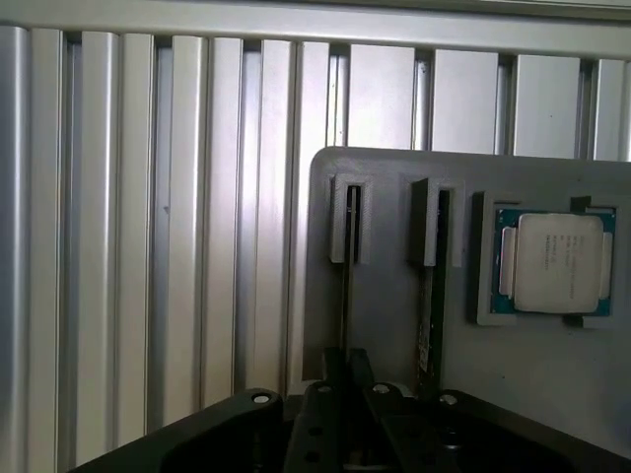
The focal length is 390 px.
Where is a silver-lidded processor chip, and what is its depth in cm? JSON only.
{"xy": [552, 261], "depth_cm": 16.3}
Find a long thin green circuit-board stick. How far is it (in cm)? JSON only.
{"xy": [348, 266], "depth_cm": 15.5}
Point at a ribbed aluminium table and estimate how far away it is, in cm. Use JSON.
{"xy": [148, 247], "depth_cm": 17.8}
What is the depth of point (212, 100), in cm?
17.7
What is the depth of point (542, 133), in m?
0.182
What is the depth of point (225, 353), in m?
0.180
